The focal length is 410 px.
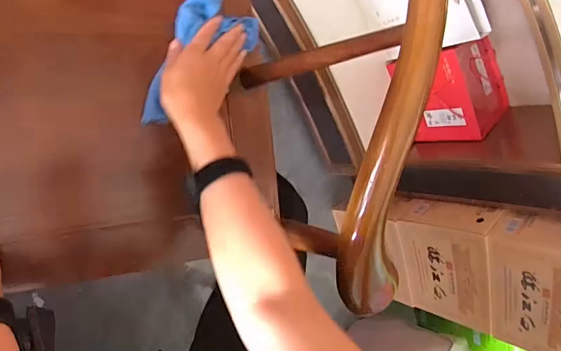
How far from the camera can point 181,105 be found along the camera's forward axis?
427 millimetres

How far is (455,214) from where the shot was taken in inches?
34.43

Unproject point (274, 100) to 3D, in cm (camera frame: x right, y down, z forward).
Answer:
(-1.1, -19.8, 108.4)

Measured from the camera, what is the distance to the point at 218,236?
37.1cm

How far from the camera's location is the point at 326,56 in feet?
1.380

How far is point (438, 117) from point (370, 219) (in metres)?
0.712

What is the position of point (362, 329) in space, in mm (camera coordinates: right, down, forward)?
(267, 437, 1145)

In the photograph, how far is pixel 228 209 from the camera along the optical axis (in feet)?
1.234

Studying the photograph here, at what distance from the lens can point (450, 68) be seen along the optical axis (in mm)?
869

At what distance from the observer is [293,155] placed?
111.0 centimetres

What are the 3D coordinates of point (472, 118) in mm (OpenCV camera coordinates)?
(463, -134, 879)

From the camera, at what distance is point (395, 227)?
989 millimetres

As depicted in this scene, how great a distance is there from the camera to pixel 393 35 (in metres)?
0.351
